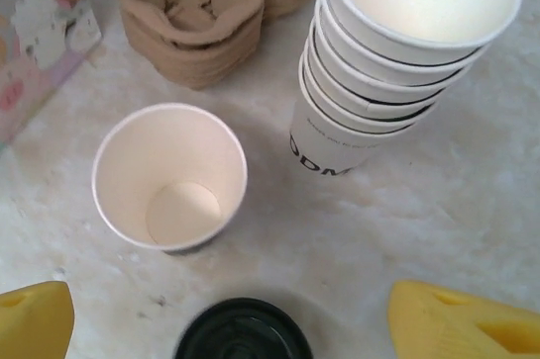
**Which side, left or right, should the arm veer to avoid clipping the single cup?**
right

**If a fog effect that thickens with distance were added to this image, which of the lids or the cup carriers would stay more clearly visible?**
the lids

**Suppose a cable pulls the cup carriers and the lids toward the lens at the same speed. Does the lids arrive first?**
yes

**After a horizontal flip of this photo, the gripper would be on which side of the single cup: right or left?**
left

